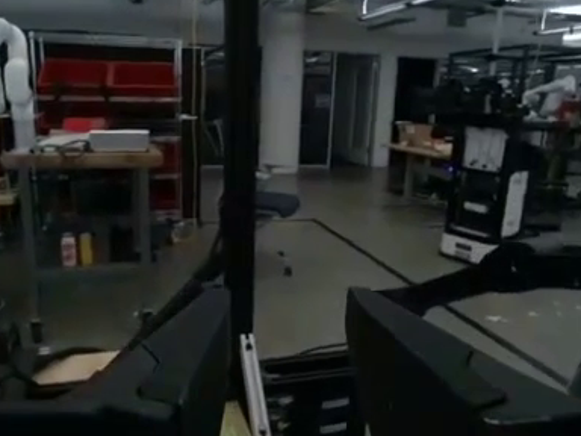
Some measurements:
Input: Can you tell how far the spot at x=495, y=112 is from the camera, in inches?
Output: 178.3in
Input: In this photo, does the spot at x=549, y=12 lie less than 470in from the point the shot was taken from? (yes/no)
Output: yes
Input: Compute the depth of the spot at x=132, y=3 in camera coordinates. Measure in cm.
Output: 516.0cm
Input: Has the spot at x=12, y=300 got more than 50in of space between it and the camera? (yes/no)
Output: yes
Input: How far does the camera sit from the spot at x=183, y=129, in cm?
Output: 454.7cm
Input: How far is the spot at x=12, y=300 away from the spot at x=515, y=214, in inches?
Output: 165.2in
